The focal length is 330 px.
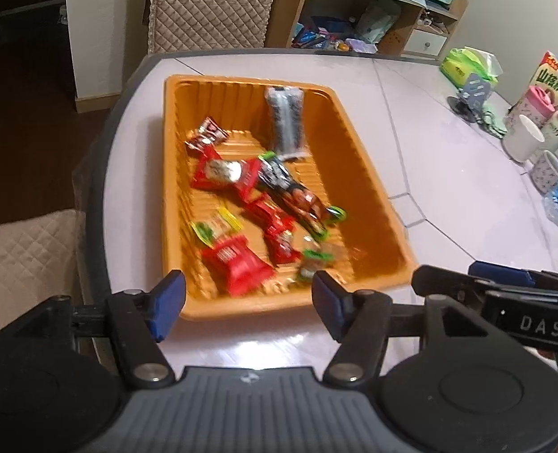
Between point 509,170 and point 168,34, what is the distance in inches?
42.50

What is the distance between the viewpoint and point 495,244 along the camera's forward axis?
17.73 inches

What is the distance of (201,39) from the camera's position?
3.309 feet

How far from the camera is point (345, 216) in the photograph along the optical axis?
0.36 meters

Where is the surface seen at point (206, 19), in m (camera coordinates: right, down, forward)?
(-0.238, -0.700, 0.953)

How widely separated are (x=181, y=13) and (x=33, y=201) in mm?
879

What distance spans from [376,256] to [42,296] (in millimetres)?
588

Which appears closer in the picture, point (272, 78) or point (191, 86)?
point (191, 86)

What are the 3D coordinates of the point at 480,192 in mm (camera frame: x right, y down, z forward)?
(358, -51, 508)

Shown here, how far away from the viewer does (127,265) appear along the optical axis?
0.938 ft

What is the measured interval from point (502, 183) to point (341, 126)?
1.360 ft

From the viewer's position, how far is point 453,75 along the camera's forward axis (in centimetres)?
72.9

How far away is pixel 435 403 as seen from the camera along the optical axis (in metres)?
0.05

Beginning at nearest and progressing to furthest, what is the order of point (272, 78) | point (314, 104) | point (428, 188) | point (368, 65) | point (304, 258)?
point (304, 258) → point (314, 104) → point (428, 188) → point (272, 78) → point (368, 65)

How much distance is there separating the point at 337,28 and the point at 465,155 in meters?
1.02

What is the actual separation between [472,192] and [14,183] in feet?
4.83

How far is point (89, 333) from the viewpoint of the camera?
0.266 ft

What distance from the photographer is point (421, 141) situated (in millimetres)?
529

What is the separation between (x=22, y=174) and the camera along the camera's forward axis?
103.9 cm

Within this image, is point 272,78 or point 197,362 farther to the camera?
point 272,78

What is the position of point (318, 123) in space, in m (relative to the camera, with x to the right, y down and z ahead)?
(0.053, -0.133, 0.419)

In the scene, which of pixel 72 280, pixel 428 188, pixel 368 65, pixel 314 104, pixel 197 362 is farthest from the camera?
pixel 368 65

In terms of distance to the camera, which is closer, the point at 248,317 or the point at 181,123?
the point at 248,317
